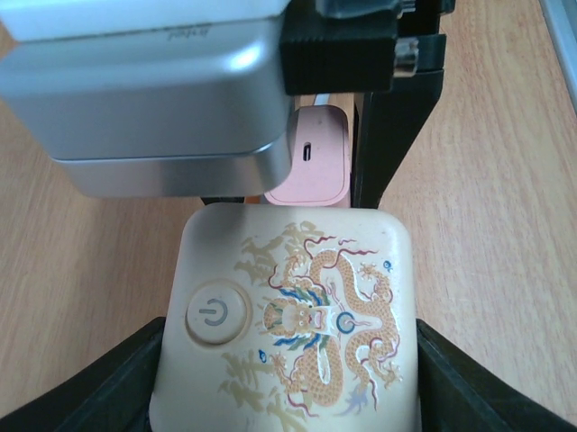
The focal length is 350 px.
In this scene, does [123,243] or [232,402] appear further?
[123,243]

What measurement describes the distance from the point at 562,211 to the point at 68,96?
216 mm

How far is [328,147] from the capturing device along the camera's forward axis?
119 millimetres

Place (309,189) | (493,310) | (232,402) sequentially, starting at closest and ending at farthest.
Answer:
(232,402), (309,189), (493,310)

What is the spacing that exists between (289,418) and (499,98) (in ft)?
0.703

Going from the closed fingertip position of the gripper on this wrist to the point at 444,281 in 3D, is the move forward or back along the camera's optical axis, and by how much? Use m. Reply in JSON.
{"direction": "forward", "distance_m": 0.076}

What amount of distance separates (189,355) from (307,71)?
6.5 centimetres

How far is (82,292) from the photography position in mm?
187

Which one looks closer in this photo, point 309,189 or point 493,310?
point 309,189

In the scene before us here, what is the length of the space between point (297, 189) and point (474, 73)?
0.171 meters

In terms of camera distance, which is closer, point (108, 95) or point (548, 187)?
point (108, 95)

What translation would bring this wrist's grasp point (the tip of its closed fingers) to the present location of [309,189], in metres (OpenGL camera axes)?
(0.007, 0.041, -0.017)

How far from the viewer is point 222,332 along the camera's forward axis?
7.8 centimetres

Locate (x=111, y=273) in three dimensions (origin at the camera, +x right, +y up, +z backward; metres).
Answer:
(-0.094, -0.032, -0.189)

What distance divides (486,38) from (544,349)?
0.187m

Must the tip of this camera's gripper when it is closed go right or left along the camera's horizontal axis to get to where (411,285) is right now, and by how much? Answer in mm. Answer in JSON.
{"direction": "right", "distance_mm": 29}

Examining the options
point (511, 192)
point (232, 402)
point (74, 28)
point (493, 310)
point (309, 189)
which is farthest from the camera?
point (511, 192)

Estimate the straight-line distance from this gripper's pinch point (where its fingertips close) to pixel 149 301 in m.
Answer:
0.112

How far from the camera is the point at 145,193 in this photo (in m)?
0.061

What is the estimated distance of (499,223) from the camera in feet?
0.589

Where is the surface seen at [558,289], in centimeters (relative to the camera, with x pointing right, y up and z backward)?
(12.9, -3.6, -16.5)

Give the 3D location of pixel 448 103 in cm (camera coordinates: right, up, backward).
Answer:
(9.7, 6.5, -20.9)

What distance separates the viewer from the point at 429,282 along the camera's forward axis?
0.172 m

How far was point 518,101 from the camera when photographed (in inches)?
8.07

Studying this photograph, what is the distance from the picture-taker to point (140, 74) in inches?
1.72

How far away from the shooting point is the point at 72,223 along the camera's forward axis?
0.202m

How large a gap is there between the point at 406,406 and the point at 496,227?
0.137m
